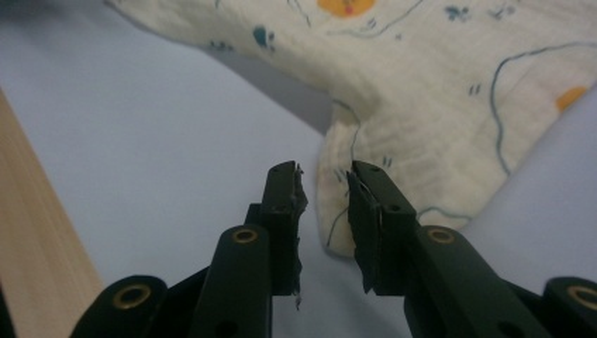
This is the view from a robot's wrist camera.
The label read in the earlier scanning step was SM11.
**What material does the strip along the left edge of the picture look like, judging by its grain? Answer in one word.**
Wood

**For my depth test, please say which of the spot at (500, 237) and the spot at (202, 183) is the farther object.**
The spot at (202, 183)

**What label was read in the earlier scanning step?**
SM11

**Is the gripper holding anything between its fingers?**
No, nothing is held between them

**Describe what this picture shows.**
A black two-fingered gripper is open over a white surface, near the corner of a cream cloth printed with blue lines and orange and blue shapes.

